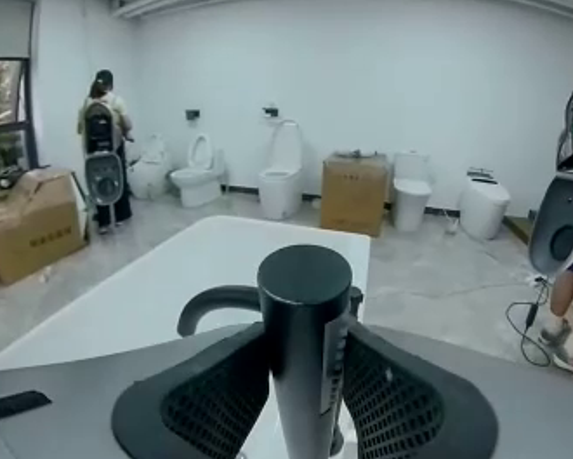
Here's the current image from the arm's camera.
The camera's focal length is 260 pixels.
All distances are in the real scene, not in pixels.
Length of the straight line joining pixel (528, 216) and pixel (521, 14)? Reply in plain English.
That's roughly 230 centimetres.
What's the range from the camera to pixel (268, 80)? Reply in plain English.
Estimated at 278 centimetres.
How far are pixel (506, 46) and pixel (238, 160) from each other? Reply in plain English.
Looks like 344 centimetres.
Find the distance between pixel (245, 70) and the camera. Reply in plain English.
About 281 centimetres from the camera.
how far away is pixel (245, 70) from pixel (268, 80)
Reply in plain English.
33 centimetres or so.
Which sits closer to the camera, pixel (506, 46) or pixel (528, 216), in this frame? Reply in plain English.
Closer: pixel (506, 46)
